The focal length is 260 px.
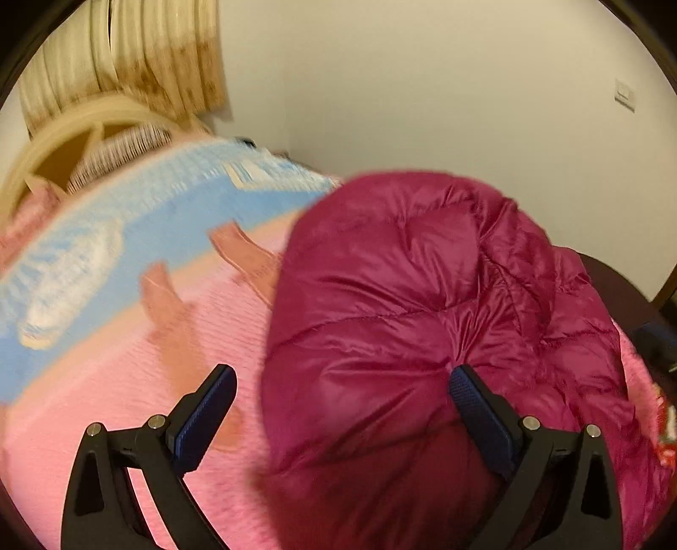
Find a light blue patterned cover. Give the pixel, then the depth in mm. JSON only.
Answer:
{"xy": [177, 198], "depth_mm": 551}

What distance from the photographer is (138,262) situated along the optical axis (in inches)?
15.04

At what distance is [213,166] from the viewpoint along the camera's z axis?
69.8 centimetres

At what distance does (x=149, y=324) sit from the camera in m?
0.289

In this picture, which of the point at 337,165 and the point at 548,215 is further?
the point at 337,165

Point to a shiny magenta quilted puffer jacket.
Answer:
(403,297)

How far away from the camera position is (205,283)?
0.343 m

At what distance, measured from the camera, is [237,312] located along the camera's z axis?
306 millimetres

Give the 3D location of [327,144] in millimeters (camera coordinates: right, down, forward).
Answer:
(-87, -1010, 1610)

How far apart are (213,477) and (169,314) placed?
0.737 ft

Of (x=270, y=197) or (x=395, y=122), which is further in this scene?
(x=395, y=122)

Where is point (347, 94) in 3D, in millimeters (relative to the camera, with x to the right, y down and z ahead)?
(43, -1150, 1221)

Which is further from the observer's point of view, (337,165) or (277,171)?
(337,165)

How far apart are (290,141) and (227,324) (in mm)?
2040

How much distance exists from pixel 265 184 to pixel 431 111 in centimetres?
92.4

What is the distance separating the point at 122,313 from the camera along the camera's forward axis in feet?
0.994

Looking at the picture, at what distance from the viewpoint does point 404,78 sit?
92.3 centimetres

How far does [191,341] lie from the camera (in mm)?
275

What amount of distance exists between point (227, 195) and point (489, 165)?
1048 mm

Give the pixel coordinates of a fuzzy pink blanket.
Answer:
(109, 421)
